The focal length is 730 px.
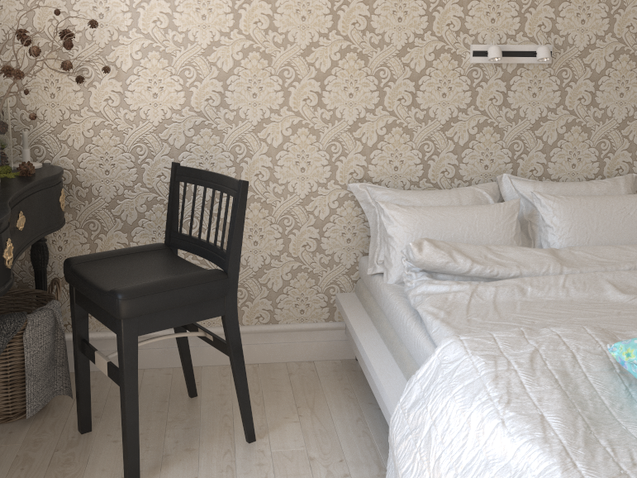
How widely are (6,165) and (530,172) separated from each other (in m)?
1.98

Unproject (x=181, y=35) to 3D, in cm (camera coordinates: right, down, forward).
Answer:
(-51, -75, 263)

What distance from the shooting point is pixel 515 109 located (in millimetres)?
2887

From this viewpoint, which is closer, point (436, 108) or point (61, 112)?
point (61, 112)

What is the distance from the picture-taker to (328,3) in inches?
105

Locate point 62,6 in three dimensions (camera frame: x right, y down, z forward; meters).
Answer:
(-0.92, -0.84, 2.55)

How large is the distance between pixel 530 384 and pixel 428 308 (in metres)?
0.61

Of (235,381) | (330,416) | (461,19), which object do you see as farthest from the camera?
(461,19)

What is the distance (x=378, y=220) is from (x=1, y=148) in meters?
1.37

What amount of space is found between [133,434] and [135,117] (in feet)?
3.81

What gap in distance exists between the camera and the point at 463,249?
2.49 metres

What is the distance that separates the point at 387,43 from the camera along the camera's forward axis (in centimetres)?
275

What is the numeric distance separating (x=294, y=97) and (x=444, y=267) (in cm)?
88

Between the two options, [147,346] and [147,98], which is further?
[147,346]

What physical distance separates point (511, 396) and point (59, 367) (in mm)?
1675

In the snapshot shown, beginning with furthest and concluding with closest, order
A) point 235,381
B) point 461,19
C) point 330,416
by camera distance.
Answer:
1. point 461,19
2. point 330,416
3. point 235,381

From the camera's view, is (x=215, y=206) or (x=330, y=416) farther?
(x=215, y=206)

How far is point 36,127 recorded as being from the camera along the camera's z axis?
104 inches

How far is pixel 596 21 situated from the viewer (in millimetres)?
2844

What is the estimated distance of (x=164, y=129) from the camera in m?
2.71

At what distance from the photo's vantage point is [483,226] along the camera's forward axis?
8.65 feet

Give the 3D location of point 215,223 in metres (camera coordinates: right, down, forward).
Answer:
(-0.40, -0.06, 2.83)

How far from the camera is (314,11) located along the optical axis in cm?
268
